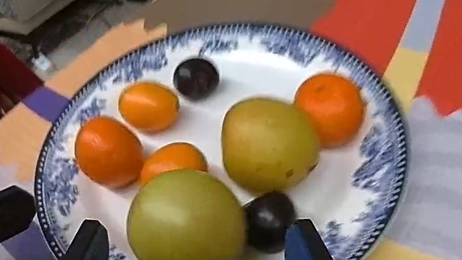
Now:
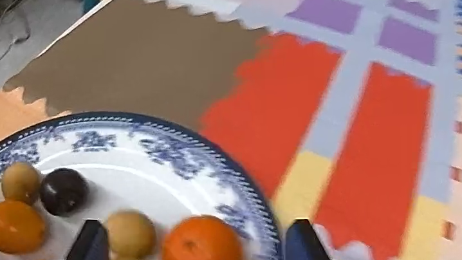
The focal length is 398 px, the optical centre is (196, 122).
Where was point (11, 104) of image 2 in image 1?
[133, 32]
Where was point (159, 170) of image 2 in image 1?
[280, 60]
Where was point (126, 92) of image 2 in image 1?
[239, 17]
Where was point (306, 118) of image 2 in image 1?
[399, 27]
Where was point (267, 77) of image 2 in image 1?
[360, 1]
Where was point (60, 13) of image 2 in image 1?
hidden
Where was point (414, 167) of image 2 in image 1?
out of view
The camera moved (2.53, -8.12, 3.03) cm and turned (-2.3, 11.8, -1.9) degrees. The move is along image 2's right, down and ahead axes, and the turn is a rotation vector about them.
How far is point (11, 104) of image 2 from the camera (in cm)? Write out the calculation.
Match in image 1: (133, 32)
Lens distortion: too large to triangulate
Depth by eye ≈ 29.1 cm
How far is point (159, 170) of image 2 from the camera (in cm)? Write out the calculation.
Match in image 1: (280, 60)
Lens distortion: small
With the camera's turn undone = (280, 60) rotated by (2.3, -11.8, 1.9) degrees = (199, 46)
Disparity in y = 46 − 170 = -124 px
Pixels from centre = 46 − 122 = -76 px
Depth = (focal length × move down − pixels from centre × move ahead) / disparity = (398 × (-8.12) − (-76) × 3.03) / (-124) = (-3231.76 − (-230.28)) / (-124) = -3001.48 / (-124) = 24.2 cm
